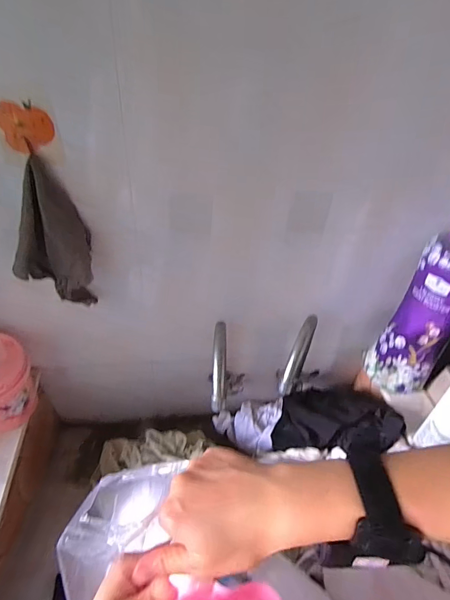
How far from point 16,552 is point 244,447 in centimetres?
45.0

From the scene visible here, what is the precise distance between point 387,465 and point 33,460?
2.077 ft

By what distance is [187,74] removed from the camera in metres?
0.522

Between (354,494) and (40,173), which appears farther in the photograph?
(40,173)

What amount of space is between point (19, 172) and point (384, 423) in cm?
68.5

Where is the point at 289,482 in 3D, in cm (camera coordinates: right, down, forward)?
(4.3, 12.5, 24.0)

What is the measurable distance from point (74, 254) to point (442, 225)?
21.90 inches

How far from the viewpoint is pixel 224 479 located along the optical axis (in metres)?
0.256

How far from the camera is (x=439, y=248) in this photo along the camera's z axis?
0.544m

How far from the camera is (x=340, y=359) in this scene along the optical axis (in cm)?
77.8

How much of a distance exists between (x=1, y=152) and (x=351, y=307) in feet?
1.989

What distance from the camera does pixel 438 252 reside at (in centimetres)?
54.1

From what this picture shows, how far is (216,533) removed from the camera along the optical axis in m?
0.235

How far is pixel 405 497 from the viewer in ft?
0.704

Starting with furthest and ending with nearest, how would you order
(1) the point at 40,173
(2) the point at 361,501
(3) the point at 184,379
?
(3) the point at 184,379 > (1) the point at 40,173 > (2) the point at 361,501

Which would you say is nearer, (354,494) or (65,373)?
(354,494)

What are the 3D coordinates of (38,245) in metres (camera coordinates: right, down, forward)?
(-0.249, -0.071, 0.470)

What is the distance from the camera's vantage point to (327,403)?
72.0cm

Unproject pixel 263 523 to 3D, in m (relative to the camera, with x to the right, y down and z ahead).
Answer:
(0.025, 0.147, 0.230)

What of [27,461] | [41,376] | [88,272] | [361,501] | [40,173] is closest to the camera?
[361,501]

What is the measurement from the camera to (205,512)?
24.2 cm

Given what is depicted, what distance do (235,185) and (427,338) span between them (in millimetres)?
407
